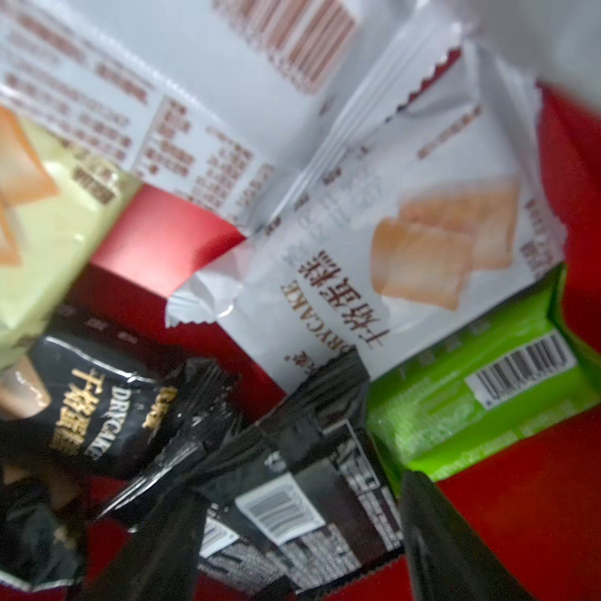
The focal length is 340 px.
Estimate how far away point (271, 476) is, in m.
0.091
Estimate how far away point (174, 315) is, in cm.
7.8
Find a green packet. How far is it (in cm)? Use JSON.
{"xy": [508, 376], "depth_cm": 9.2}
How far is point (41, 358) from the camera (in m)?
0.080
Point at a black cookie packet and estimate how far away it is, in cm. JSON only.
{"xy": [87, 401], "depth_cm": 8.6}
